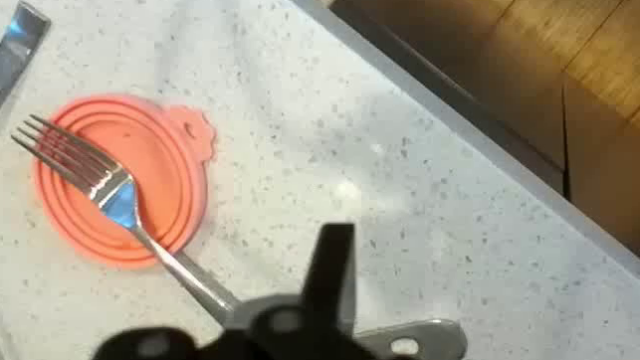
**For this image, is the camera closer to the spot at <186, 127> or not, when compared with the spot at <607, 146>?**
yes

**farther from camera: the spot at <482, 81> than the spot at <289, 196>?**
yes

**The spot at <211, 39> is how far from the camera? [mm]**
361

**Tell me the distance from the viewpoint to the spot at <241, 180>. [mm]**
376

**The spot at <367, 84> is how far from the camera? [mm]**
344

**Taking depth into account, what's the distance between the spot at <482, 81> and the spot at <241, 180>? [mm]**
625

